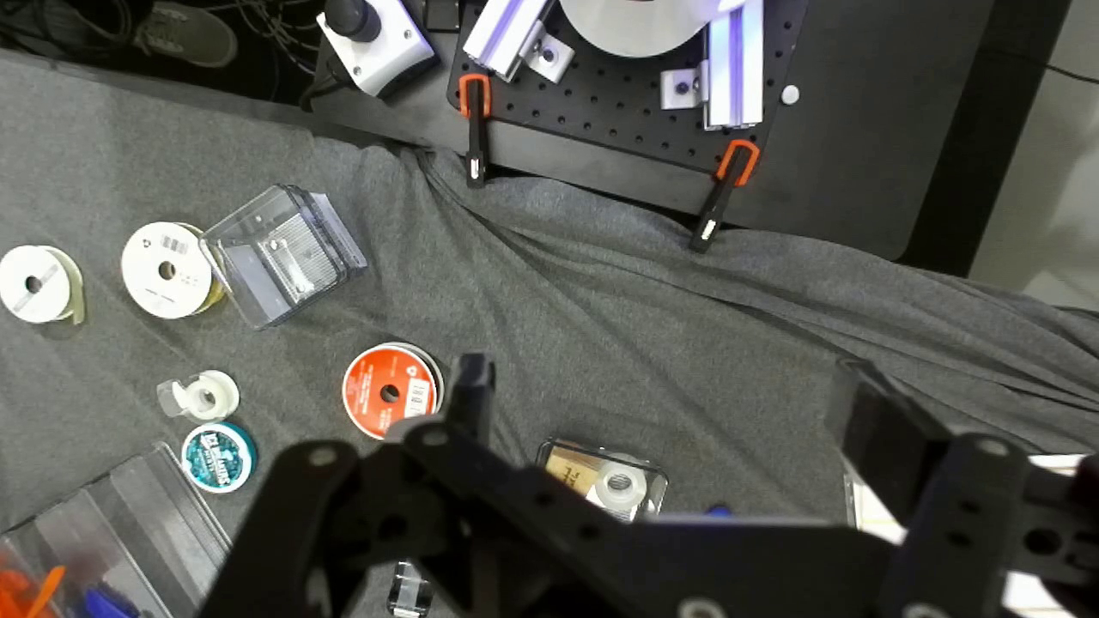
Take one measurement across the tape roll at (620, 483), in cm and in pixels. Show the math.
Physical span ≈ 5.3 cm
Opposite edges: (597, 479), (644, 495)
Apparent span = √((644 − 597)² + (495 − 479)²) = 50 px
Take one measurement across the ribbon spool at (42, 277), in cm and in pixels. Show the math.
Physical span ≈ 8.4 cm
Opposite edges: (42, 245), (42, 323)
Apparent span = 323 − 245 = 78 px
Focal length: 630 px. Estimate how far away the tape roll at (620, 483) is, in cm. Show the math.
Depth = focal length × physical span / apparent span = 630 × 5.3 / 50 = 66.8 cm
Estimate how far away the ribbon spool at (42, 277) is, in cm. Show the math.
Depth = focal length × physical span / apparent span = 630 × 8.4 / 78 = 67.8 cm
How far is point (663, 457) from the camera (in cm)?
66.4
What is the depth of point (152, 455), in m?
0.713
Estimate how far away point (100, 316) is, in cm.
69.6
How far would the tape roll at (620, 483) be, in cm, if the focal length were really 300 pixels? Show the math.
Depth = focal length × physical span / apparent span = 300 × 5.3 / 50 = 31.8 cm
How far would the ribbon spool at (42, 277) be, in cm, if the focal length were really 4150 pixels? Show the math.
Depth = focal length × physical span / apparent span = 4150 × 8.4 / 78 = 446.9 cm
